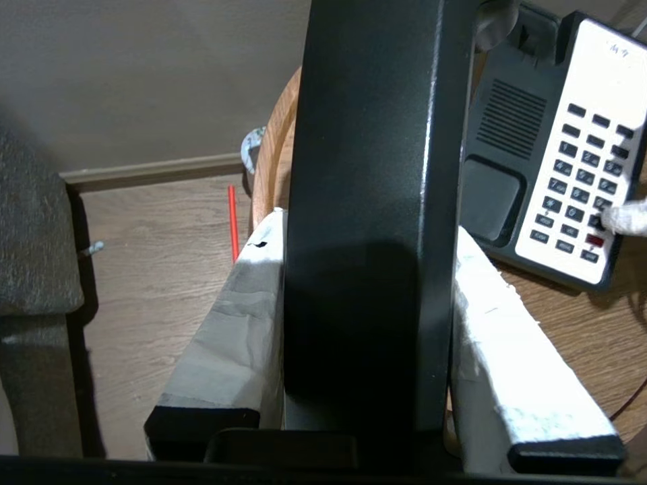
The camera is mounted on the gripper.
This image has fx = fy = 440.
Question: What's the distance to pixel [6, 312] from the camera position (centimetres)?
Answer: It's 49.3 cm away.

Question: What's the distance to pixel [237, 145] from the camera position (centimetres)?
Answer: It's 84.8 cm away.

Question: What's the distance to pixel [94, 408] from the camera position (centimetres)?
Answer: It's 80.4 cm away.

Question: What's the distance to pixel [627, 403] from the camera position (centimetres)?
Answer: It's 35.4 cm away.

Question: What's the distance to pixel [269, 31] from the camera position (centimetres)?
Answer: It's 52.8 cm away.

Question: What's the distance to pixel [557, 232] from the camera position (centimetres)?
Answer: It's 33.3 cm away.

